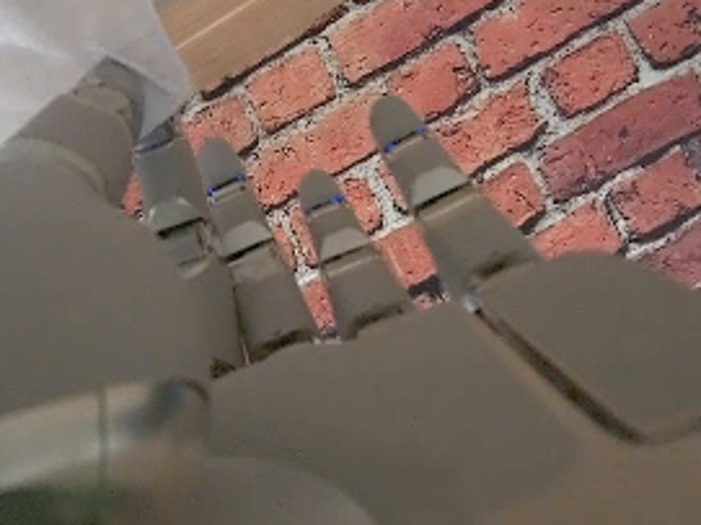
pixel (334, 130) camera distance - 0.631 m
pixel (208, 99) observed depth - 0.601 m
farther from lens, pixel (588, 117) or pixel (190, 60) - Pixel (588, 117)
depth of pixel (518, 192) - 0.673 m
